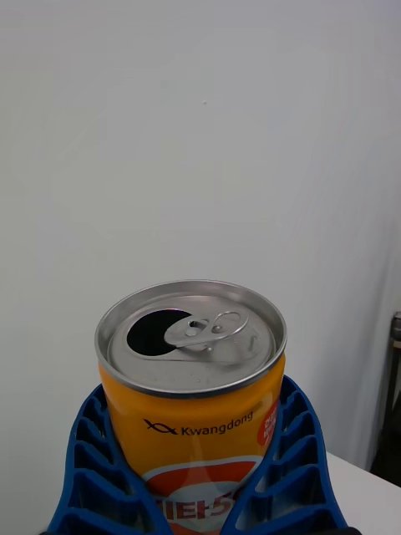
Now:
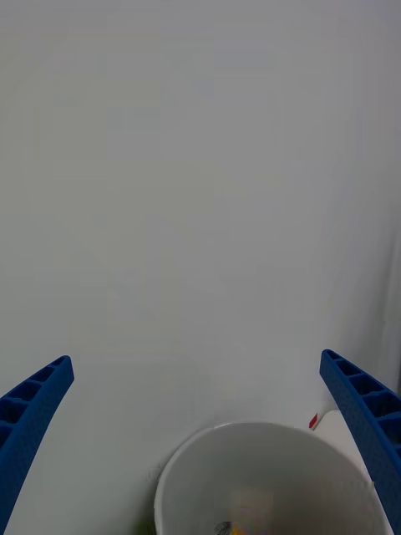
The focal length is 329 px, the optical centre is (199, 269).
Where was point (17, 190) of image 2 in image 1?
out of view
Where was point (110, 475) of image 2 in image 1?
out of view
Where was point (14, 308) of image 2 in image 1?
out of view
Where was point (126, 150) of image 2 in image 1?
out of view
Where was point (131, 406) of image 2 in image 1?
out of view
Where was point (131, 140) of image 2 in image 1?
out of view
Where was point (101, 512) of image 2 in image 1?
out of view
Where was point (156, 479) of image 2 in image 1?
out of view
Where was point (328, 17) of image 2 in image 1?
out of view
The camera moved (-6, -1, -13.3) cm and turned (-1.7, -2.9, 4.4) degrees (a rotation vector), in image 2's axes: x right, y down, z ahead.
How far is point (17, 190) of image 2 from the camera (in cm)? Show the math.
In image 1: out of view, so can't triangulate
Depth by eye ~ 22.6 cm
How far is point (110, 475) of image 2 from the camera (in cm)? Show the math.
In image 1: out of view, so can't triangulate
Depth by eye ~ 30.2 cm
